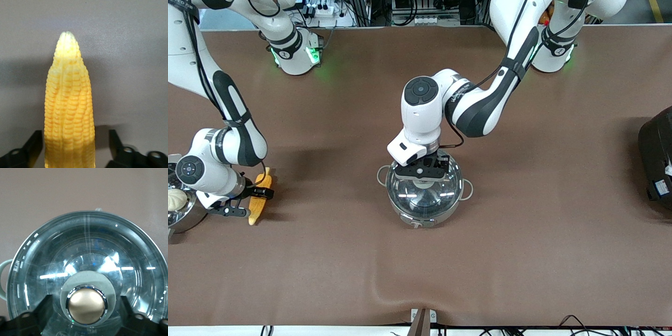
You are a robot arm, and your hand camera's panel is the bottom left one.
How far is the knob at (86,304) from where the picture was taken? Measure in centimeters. Looks like 13.9cm.
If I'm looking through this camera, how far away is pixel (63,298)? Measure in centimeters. About 15.4cm from the camera.
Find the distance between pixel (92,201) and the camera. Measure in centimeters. About 33.9cm.
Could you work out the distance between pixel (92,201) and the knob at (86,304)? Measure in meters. It's about 0.269m.
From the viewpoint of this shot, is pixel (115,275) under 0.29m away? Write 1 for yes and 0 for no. 1
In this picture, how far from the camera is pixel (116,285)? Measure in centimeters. It's roughly 19.5cm from the lens.
